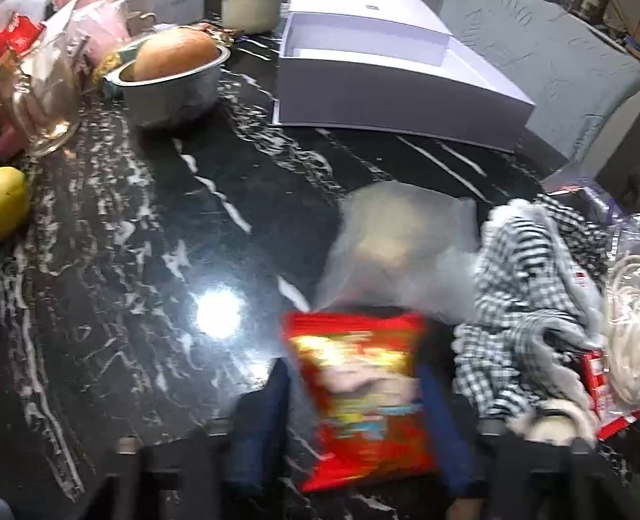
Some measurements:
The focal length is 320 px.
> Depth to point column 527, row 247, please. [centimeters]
11.0 centimeters
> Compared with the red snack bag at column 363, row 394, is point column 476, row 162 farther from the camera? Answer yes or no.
Yes
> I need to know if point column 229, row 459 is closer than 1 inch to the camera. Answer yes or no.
No
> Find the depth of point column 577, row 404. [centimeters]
7.4 centimeters
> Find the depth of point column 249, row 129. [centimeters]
22.9 centimeters
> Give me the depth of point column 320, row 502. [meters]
0.095 meters
